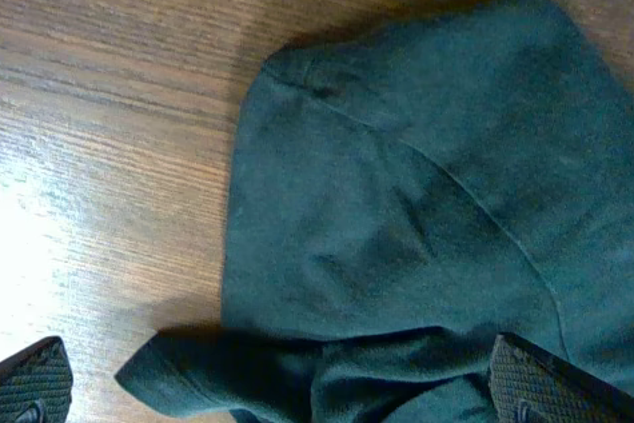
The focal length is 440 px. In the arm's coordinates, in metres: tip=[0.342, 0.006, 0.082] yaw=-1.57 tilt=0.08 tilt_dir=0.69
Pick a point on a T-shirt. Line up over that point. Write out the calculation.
T-shirt: at (470, 199)
Where the gripper would land: (292, 202)
Error right in the image: about 0.071 m
Error up in the image: about 0.003 m
Image right, in the arm's axes = (cos(yaw), sin(yaw)) = (cos(-1.57), sin(-1.57)) = (0.001, -1.000)
Image up, in the arm's axes = (-sin(yaw), cos(yaw)) = (1.000, 0.001)
Move = error right * image right + error up * image up = 0.071 * (0.001, -1.000) + 0.003 * (1.000, 0.001) = (0.003, -0.071) m
Target = tip + move = (0.342, 0.006) + (0.003, -0.071) = (0.345, -0.065) m
Length of the move = sqrt(0.003^2 + (-0.071)^2) = 0.071 m
Lined up before the move (within 0.02 m)? 0.071 >= 0.02, so no
